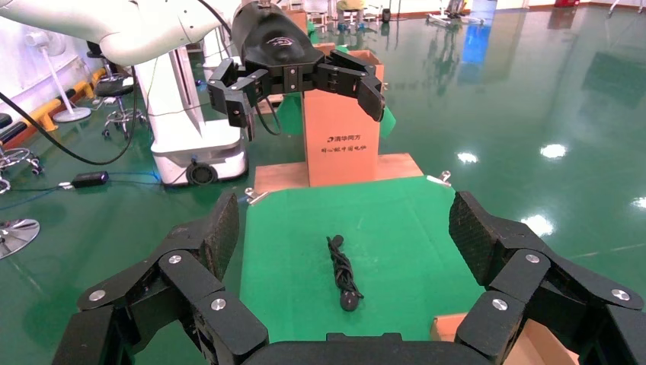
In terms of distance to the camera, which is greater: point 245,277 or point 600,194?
Point 600,194
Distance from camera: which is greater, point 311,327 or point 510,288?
Point 311,327
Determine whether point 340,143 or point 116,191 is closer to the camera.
Point 340,143
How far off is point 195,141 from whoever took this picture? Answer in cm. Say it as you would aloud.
One hundred eight centimetres
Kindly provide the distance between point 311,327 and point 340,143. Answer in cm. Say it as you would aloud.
Fifty-two centimetres
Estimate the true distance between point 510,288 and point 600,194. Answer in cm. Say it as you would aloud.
One hundred nineteen centimetres
